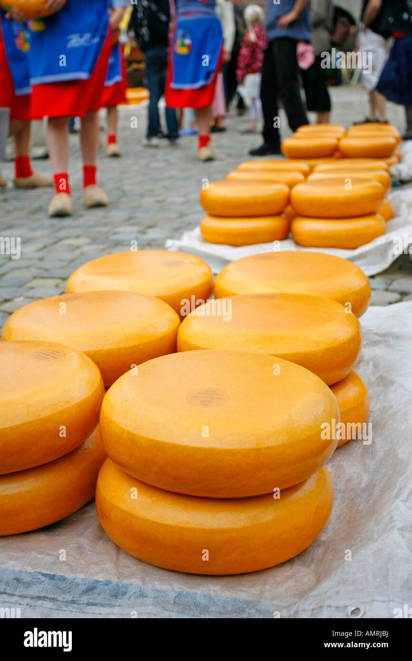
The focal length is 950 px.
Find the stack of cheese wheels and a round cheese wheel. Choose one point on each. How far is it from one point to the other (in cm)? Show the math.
Stack of cheese wheels: pixel (217, 461), depth ≈ 137.7 cm
Round cheese wheel: pixel (211, 524), depth ≈ 139.5 cm
Difference in the image plane ≈ 9.7 cm
Depth difference = 139.5 - 137.7 = 1.8 cm
Total distance = √(difference in the image plane² + depth difference²) = √(9.7² + 1.8²) = 9.9 cm
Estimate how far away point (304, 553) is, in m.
1.440
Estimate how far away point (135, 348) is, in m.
1.546
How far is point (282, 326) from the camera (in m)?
1.533
